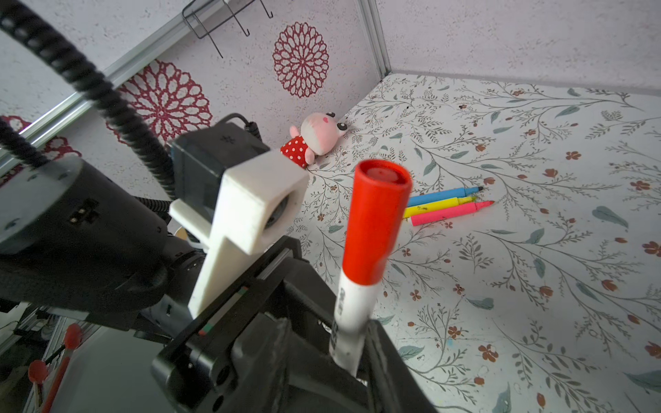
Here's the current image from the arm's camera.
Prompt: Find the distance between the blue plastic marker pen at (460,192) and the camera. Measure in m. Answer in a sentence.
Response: Relative to the camera, the blue plastic marker pen at (460,192) sits at a depth of 0.367 meters.

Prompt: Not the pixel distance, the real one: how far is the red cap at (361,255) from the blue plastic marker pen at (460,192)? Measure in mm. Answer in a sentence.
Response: A straight line from the red cap at (361,255) to the blue plastic marker pen at (460,192) would be 355 millimeters long.

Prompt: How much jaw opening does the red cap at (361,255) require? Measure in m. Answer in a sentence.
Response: The red cap at (361,255) measures 0.015 meters across.

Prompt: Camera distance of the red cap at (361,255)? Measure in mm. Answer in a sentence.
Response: Along the camera's viewing axis, the red cap at (361,255) is 73 millimeters out.

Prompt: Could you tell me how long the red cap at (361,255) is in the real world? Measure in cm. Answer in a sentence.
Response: The span of the red cap at (361,255) along its longest direction is 3.9 centimeters.

